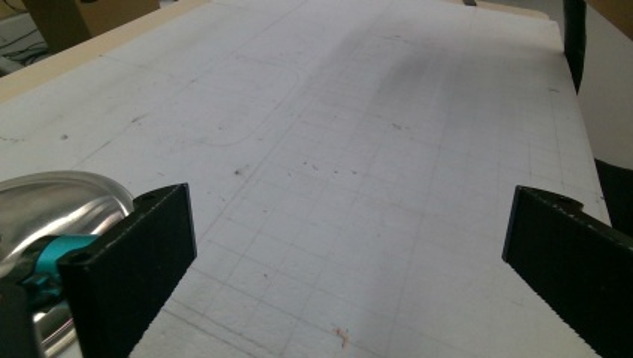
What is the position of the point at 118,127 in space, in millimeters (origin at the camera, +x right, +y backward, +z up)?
(-171, -278, 45)

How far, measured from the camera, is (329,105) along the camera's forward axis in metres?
0.315

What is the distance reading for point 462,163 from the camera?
26.5 cm

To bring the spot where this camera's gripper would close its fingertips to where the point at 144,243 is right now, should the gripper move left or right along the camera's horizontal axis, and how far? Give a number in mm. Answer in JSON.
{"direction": "left", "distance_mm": 48}

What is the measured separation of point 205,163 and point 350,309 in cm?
15.3

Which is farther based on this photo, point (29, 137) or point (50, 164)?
point (29, 137)

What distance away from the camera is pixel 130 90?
319mm

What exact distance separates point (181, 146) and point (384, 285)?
7.47 inches

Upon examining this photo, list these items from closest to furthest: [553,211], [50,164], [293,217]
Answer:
[553,211]
[293,217]
[50,164]

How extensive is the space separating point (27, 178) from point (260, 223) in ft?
0.562

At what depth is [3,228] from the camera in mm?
192

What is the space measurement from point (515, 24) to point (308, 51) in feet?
1.128

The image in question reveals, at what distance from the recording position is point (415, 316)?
17.5cm

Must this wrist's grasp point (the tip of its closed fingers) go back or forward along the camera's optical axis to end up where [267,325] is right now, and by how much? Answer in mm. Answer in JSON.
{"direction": "forward", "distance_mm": 55}

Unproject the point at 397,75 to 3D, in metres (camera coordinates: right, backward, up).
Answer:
(0.091, -0.362, 0.116)

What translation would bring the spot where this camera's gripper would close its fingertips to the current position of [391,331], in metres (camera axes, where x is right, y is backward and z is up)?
(0.030, -0.056, -0.073)

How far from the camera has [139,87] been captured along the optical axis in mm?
324

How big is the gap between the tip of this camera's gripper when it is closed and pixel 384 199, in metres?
0.127

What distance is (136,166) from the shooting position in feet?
0.809

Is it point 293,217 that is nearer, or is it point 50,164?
point 293,217

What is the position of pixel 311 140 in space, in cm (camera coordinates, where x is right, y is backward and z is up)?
(-0.5, -27.6, 3.2)

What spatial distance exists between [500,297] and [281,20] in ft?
1.419

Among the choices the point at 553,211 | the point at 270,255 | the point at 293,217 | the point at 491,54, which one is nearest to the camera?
the point at 553,211

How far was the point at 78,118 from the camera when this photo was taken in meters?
0.285

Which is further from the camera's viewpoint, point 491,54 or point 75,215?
point 491,54

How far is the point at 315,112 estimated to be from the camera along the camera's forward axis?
30.5 cm

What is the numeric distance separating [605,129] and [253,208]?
4.393 ft
